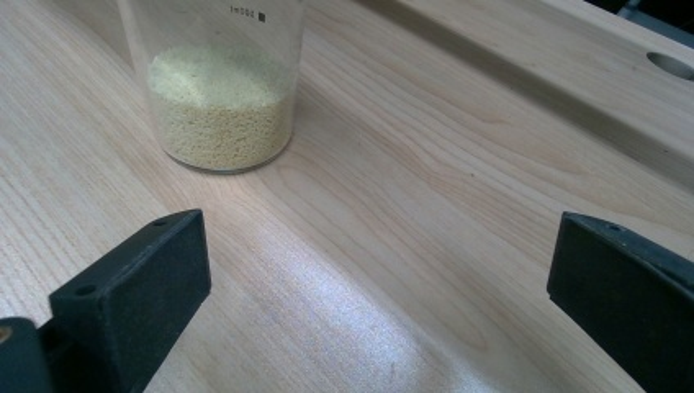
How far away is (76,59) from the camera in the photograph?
170mm

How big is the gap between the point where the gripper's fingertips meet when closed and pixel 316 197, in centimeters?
3.9

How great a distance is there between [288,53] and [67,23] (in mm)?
151

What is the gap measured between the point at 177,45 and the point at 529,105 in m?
0.208

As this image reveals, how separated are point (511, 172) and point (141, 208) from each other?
6.55 inches

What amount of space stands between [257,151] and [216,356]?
0.242 feet

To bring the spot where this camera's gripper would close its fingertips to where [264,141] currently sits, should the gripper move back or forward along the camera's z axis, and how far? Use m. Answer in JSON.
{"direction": "forward", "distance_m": 0.026}

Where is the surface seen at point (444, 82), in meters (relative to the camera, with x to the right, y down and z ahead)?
(0.062, -0.072, 0.224)

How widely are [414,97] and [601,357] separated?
5.88 inches

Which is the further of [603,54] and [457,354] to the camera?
[603,54]

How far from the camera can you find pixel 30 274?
0.104 meters

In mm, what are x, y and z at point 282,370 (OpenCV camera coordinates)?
(-18, 50, 101)

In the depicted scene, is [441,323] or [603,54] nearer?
[441,323]

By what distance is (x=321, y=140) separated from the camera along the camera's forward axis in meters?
0.167

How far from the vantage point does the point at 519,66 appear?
26.2 cm

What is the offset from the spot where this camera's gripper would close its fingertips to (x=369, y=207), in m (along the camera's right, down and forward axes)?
(0.001, -0.002, 0.034)

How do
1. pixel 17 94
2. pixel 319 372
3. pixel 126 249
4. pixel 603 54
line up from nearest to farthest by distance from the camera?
1. pixel 126 249
2. pixel 319 372
3. pixel 17 94
4. pixel 603 54

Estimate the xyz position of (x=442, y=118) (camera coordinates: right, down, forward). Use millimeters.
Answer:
(54, -43, 198)

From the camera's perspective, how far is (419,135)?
0.605 feet

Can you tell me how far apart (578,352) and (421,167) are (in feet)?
0.307

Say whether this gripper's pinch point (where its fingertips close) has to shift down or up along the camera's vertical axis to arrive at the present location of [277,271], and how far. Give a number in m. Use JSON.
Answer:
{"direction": "down", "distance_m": 0.019}

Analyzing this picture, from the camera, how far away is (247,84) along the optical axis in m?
0.117

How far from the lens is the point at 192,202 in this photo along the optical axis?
13.1cm

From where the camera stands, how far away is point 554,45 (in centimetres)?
30.2

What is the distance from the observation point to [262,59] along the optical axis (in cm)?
11.3

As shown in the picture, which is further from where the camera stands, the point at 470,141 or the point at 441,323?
the point at 470,141

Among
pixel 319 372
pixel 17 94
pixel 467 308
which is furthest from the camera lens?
pixel 17 94
